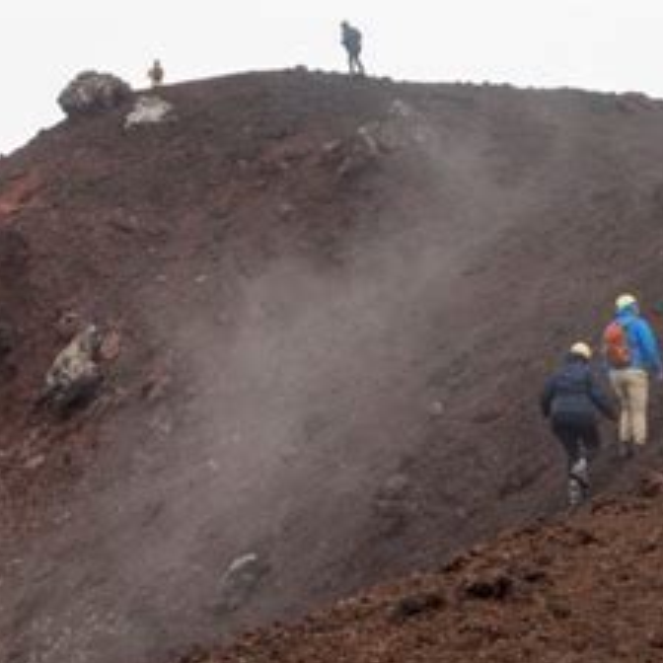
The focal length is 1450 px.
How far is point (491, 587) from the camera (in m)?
9.000
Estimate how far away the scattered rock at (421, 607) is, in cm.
907.0
